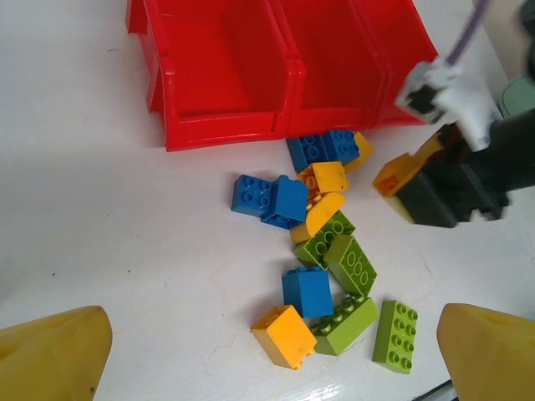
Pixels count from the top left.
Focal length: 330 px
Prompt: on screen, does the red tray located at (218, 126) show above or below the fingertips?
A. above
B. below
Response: A. above

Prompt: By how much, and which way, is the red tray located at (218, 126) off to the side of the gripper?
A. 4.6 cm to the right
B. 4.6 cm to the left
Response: B. 4.6 cm to the left

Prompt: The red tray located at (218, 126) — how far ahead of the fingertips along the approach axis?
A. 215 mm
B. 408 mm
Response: A. 215 mm

